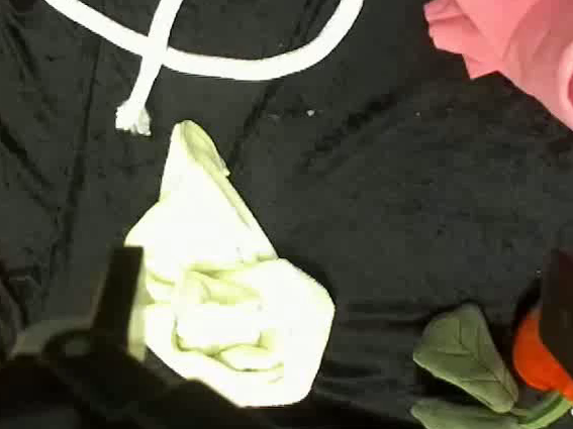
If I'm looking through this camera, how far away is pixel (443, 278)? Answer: approximately 58.2 cm
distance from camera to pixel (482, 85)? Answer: approximately 51.1 cm
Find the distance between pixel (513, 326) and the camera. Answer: approximately 59.5 cm
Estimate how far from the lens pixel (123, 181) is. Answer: approximately 56.7 cm
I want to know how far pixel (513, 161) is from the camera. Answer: approximately 53.4 cm
